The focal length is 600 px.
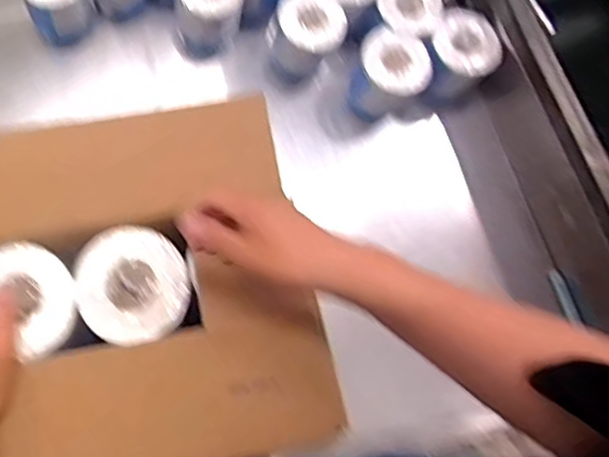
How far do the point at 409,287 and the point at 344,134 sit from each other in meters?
0.577

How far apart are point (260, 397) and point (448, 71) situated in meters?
0.625

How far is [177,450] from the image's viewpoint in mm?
498

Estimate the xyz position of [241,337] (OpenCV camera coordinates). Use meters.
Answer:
(-0.054, 0.088, 0.513)

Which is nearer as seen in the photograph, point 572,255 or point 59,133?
point 59,133

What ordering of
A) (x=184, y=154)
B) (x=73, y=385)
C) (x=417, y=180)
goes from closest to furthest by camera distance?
1. (x=73, y=385)
2. (x=184, y=154)
3. (x=417, y=180)

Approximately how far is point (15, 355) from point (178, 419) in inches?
5.59

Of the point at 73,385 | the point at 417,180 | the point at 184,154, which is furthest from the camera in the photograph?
the point at 417,180

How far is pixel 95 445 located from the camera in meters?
0.486

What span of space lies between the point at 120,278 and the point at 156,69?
0.522m

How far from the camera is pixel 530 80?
0.918 metres

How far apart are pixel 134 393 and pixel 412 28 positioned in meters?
0.671

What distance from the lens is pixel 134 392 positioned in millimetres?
502

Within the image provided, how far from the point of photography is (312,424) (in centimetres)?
51.2

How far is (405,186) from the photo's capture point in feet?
3.151

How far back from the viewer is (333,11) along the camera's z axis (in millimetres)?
890

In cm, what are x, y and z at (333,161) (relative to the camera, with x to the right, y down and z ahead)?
(4.3, -11.0, 99.2)

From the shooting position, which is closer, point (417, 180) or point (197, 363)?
point (197, 363)

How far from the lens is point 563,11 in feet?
7.192

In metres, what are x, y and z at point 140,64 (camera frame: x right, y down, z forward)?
(-0.266, -0.265, 0.931)

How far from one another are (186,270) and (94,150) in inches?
5.45

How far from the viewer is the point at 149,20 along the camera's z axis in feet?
3.125
